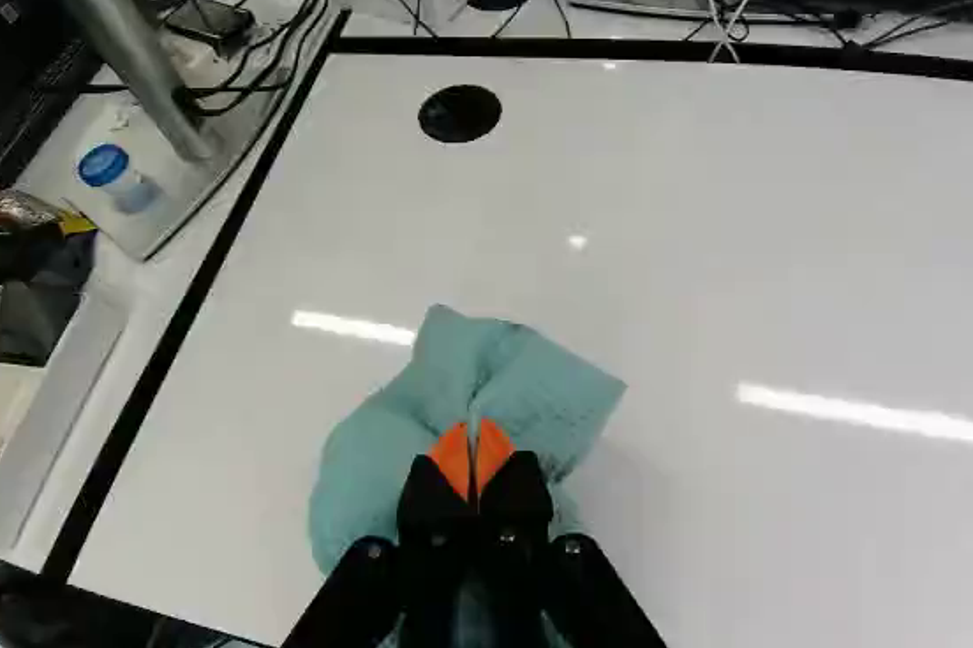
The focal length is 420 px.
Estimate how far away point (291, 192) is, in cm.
40.1
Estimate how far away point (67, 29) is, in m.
0.374
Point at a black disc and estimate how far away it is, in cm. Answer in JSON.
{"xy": [462, 113], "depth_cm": 42.6}
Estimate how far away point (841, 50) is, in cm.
40.5
